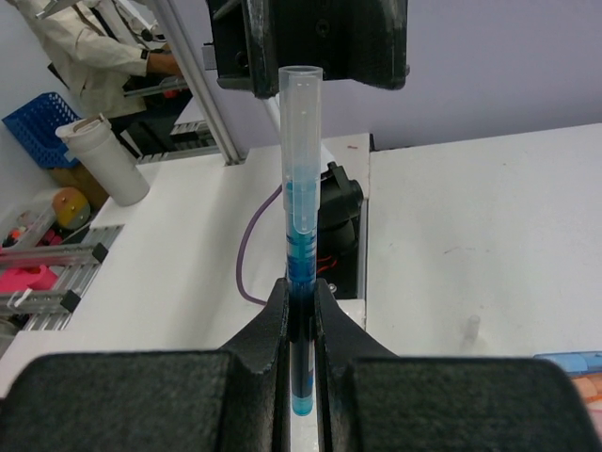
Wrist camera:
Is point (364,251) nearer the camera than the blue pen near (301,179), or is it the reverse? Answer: the blue pen near (301,179)
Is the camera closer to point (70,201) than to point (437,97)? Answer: no
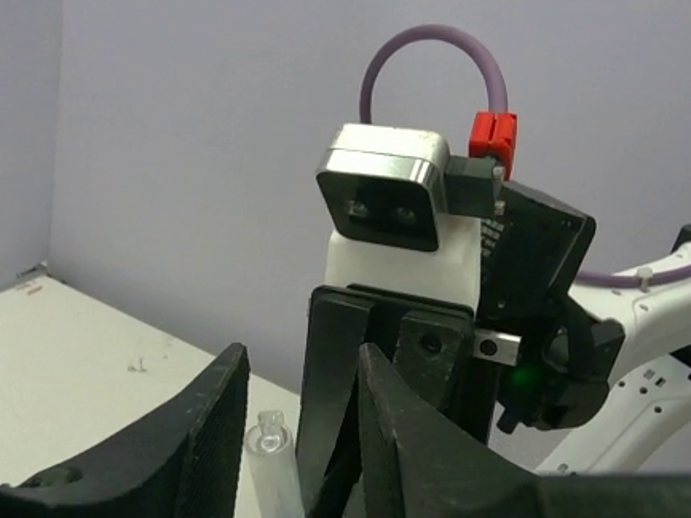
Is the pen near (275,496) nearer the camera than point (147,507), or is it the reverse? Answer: point (147,507)
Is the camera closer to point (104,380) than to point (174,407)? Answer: no
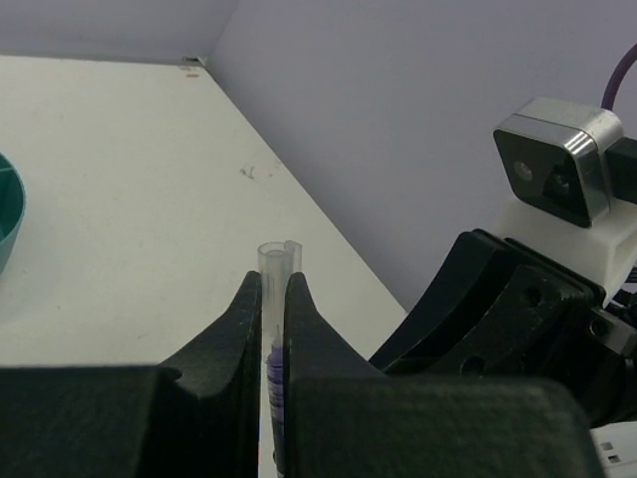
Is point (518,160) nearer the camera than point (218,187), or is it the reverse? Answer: point (518,160)
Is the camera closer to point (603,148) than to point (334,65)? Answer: yes
